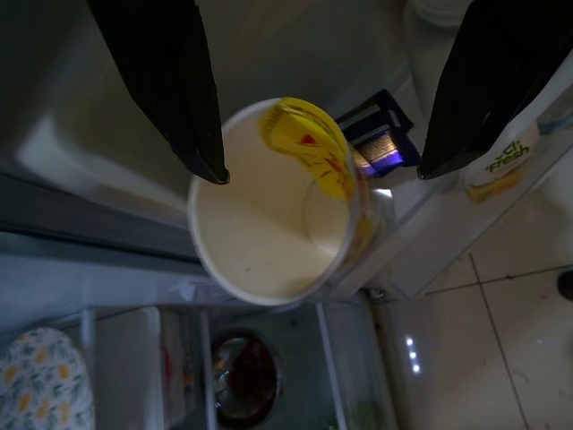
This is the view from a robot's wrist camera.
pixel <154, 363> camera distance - 41 centimeters
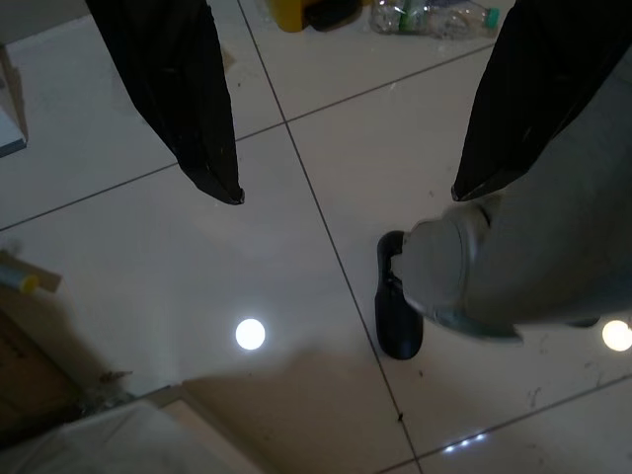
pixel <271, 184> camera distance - 62 centimeters
